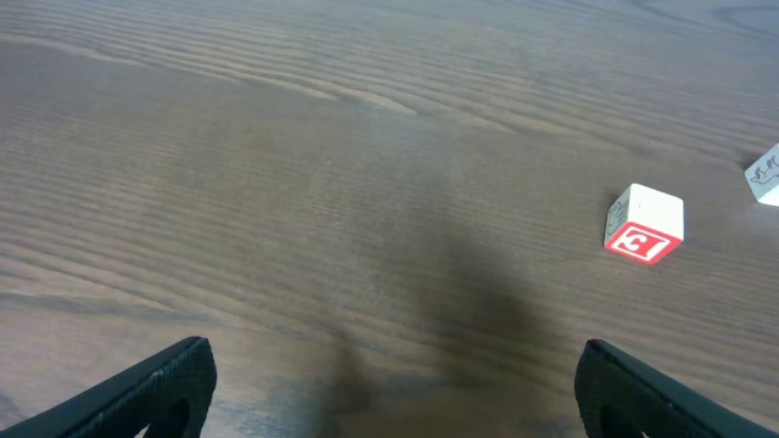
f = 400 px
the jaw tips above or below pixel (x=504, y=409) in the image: above
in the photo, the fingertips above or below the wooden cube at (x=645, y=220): below
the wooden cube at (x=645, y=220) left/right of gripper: right
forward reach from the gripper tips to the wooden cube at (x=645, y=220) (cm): 12.3
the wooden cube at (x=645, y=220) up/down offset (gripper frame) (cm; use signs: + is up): -2.3
